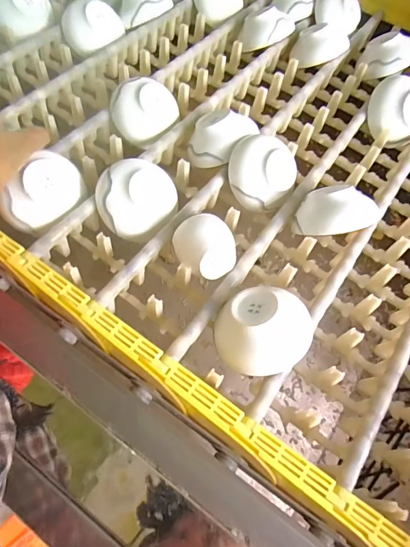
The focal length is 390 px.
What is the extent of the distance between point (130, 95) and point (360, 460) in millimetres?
535

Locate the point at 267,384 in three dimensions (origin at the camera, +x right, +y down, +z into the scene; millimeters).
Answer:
(65, 116, 405)

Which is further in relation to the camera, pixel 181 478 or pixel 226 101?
pixel 226 101

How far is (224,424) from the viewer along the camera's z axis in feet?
1.244

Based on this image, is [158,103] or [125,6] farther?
[125,6]

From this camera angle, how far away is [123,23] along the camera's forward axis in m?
0.697

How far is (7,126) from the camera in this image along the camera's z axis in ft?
1.855

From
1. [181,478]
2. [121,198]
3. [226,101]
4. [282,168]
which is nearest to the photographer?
[181,478]

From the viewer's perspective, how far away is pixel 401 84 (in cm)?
60.4

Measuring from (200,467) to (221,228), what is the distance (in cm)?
26.3

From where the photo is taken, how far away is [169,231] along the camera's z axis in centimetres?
48.6

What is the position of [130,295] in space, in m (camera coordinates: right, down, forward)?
(-0.093, 0.028, 0.485)

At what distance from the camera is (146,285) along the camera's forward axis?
49.7 centimetres

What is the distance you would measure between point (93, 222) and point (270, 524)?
15.85 inches

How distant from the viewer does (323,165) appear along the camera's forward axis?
1.885ft

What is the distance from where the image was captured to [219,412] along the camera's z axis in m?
0.384

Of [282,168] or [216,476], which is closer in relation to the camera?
[216,476]

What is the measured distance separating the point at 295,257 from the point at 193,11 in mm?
562

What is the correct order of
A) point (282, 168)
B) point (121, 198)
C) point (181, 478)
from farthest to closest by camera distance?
point (282, 168)
point (121, 198)
point (181, 478)

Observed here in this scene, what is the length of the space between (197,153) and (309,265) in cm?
22.4

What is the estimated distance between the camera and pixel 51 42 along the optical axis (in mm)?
681

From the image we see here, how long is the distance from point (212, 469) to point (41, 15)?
765 millimetres

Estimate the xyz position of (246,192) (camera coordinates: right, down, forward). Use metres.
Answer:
(0.056, -0.110, 0.522)
